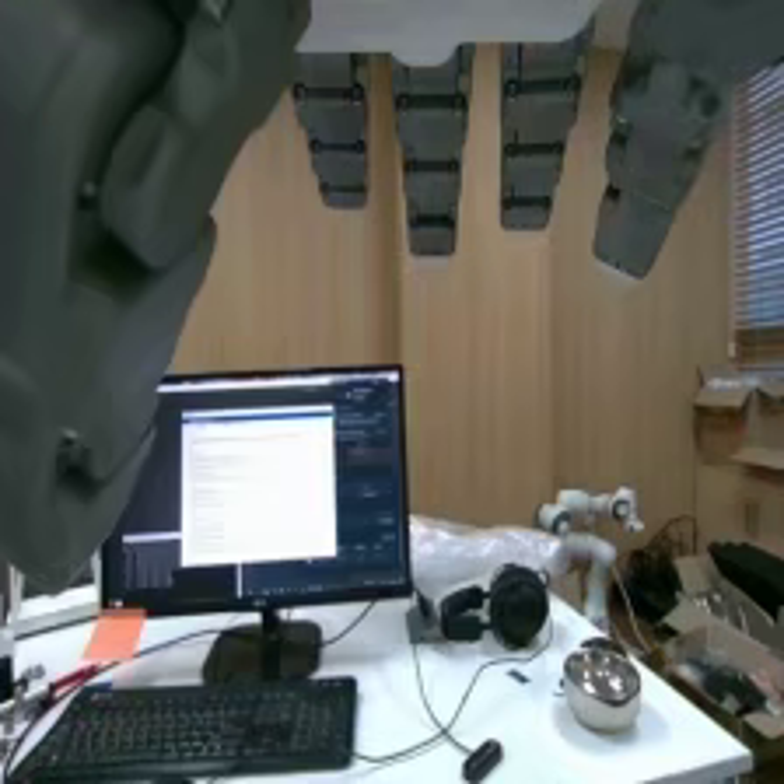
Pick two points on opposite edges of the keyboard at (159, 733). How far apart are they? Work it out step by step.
Real size ≈ 45.0 cm
Endpoints: (42, 738), (353, 726)
Size in pixels = √((353 - 42)² + (738 - 726)²) = 311 px
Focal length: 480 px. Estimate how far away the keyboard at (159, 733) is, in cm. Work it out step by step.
Distance = focal length × real size / size in pixels = 480 × 45.0 / 311 = 69.5 cm
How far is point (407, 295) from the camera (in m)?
2.530
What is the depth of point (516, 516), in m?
2.651
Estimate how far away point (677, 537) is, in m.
3.061
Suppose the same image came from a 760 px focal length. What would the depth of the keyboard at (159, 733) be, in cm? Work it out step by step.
Distance = focal length × real size / size in pixels = 760 × 45.0 / 311 = 110.0 cm
